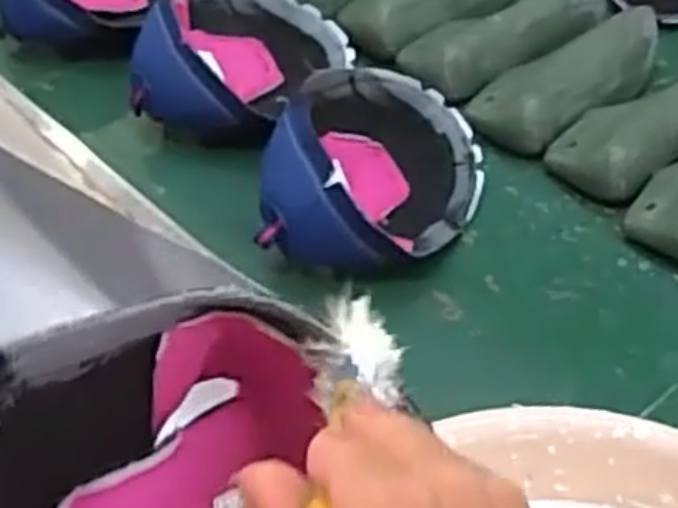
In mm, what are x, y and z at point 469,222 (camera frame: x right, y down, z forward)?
(110, -26, 806)

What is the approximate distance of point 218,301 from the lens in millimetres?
285

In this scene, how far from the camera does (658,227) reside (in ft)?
2.55

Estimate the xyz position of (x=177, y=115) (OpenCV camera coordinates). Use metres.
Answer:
(-0.134, -0.117, 0.863)

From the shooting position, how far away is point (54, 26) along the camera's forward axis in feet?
3.10

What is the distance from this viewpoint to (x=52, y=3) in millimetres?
951

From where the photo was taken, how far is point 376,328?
0.32 m

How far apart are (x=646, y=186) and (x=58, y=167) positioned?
46.8cm

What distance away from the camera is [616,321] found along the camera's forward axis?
0.73m

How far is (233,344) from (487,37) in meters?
0.66

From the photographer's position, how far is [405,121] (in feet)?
2.81

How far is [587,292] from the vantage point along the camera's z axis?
75.4 centimetres

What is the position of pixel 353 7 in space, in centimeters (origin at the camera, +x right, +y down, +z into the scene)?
(1.8, -24.8, 100.6)

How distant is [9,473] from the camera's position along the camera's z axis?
257 millimetres
